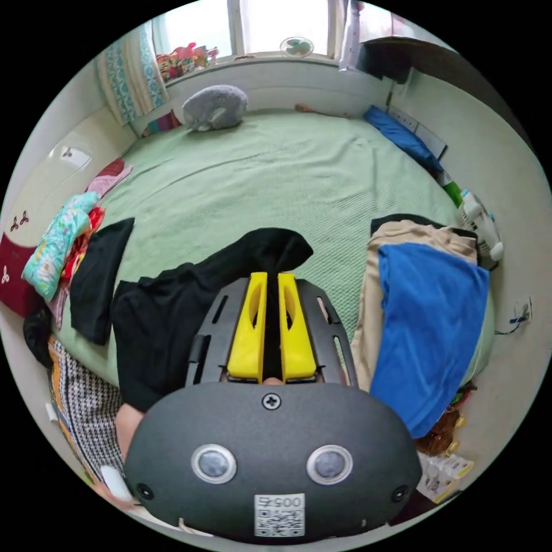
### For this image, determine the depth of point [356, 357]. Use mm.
203 mm

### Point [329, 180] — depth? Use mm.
406 mm

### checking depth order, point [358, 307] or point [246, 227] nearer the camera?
Point [358, 307]

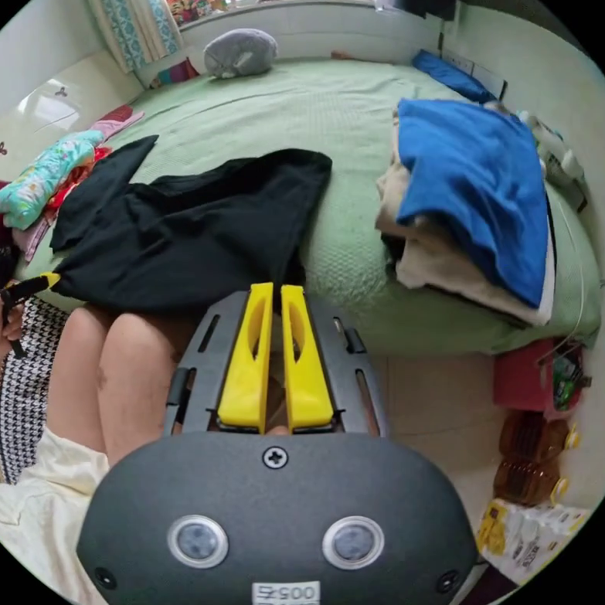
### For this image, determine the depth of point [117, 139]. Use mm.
589 mm

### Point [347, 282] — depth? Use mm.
267 mm

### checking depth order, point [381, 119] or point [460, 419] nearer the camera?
Point [381, 119]

